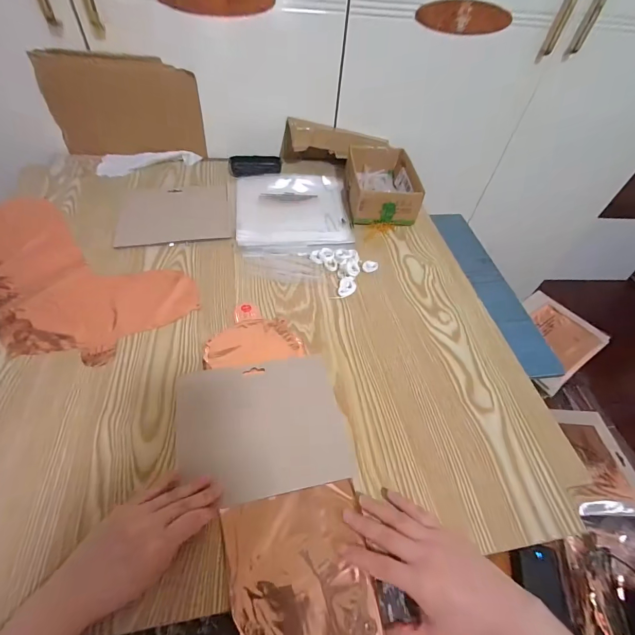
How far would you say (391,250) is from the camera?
0.639 meters

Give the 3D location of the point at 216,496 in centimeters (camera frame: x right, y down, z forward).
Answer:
(-10.5, 18.6, 35.6)

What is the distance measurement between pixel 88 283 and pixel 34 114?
3.379 feet

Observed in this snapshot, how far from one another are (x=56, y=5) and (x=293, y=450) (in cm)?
80.4

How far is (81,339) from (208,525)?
30.5 cm

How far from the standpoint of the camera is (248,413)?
416 millimetres

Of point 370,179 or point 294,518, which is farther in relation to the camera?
point 370,179

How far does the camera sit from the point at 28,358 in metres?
0.443

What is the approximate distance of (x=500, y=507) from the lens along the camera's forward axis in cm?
37.6

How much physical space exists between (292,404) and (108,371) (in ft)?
0.791

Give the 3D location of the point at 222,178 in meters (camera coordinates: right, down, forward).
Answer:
(-0.206, -0.301, 0.745)

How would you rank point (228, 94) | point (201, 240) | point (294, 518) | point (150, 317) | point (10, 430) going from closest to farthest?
1. point (294, 518)
2. point (10, 430)
3. point (150, 317)
4. point (201, 240)
5. point (228, 94)

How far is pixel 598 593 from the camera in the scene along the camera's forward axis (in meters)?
0.591

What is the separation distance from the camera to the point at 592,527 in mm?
663

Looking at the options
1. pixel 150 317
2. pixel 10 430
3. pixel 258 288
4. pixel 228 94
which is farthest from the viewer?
pixel 228 94

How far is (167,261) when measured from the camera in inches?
22.61

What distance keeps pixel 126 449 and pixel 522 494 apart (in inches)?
17.58

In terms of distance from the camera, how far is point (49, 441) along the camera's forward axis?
1.254 ft

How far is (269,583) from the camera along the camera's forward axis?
1.038 feet

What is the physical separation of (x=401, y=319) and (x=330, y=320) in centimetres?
11.3

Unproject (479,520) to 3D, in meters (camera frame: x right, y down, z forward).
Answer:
(0.173, 0.217, 0.367)

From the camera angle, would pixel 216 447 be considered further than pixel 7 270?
No

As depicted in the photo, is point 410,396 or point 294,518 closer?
point 294,518
